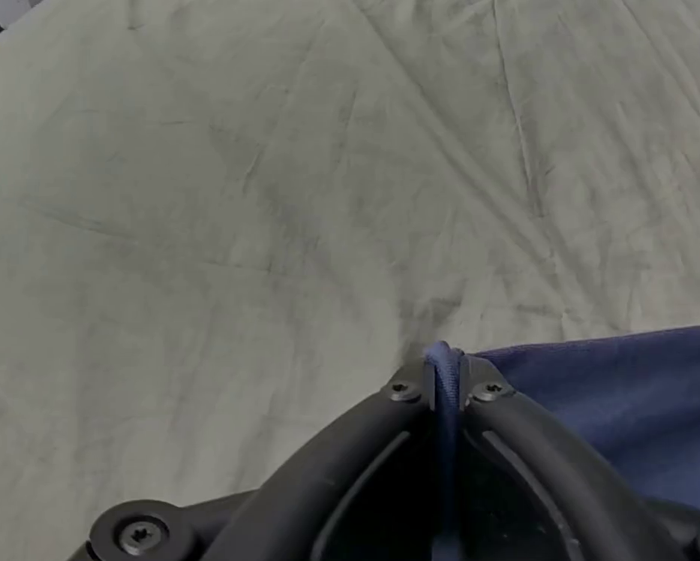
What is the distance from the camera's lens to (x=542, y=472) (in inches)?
2.64

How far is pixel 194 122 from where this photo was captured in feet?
1.109

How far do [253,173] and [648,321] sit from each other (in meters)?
0.282

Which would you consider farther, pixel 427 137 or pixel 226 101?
pixel 226 101

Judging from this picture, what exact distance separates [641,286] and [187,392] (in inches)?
10.70

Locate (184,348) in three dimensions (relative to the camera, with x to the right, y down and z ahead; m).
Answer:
(-0.094, 0.041, 0.235)

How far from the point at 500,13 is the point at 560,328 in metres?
0.414

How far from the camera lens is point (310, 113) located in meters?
0.332

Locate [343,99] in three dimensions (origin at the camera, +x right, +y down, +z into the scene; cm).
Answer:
(-0.9, -15.1, 34.0)

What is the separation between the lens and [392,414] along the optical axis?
0.294 feet

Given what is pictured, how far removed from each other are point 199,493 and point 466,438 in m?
0.162

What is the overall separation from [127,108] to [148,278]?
20.5 cm

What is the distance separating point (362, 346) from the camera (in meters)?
0.229

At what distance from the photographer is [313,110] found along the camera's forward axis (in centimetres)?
33.6

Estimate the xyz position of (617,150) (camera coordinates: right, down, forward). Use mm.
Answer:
(217, -100, 290)

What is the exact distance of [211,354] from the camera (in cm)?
23.3

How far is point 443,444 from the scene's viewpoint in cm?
9.9

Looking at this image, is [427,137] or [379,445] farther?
[427,137]

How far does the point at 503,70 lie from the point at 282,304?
11.83 inches

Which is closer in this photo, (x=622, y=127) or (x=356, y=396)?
(x=356, y=396)

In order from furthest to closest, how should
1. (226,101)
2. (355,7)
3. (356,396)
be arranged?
(355,7) → (226,101) → (356,396)

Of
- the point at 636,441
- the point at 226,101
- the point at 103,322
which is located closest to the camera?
the point at 636,441

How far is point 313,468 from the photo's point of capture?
7.4 cm
